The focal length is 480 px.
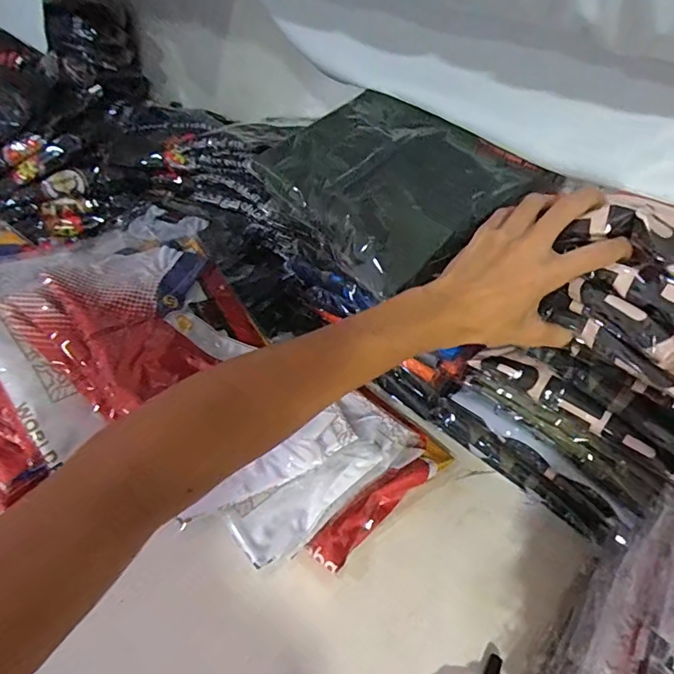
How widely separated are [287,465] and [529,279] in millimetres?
297

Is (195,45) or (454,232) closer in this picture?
(454,232)

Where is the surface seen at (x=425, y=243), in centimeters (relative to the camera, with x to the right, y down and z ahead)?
(7.4, -7.8, 40.5)

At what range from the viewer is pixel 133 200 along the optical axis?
2.639ft

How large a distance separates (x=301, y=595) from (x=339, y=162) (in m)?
0.419

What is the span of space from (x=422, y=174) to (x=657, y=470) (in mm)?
339

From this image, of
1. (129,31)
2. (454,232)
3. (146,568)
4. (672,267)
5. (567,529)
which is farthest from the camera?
(129,31)

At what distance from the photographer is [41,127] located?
2.501 feet

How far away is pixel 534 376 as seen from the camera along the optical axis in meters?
0.499

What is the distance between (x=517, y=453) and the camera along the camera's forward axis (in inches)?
22.24

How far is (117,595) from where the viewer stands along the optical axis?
18.16 inches

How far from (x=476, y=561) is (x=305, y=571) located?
0.188 m

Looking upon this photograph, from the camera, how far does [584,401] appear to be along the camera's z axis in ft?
1.539

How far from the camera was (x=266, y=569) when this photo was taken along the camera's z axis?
45.6 cm

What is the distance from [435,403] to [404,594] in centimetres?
22.6

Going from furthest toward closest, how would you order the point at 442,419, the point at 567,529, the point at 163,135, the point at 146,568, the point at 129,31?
the point at 129,31
the point at 163,135
the point at 442,419
the point at 567,529
the point at 146,568

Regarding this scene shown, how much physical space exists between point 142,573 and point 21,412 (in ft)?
0.635

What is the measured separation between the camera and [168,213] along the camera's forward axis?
724 millimetres

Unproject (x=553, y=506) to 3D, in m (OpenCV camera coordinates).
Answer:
(0.245, 0.192, 0.548)

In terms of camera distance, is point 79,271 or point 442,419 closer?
point 79,271

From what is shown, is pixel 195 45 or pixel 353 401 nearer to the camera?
pixel 353 401

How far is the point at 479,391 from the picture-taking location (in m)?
0.575

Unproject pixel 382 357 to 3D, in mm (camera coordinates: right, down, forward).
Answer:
(31, 14, 333)
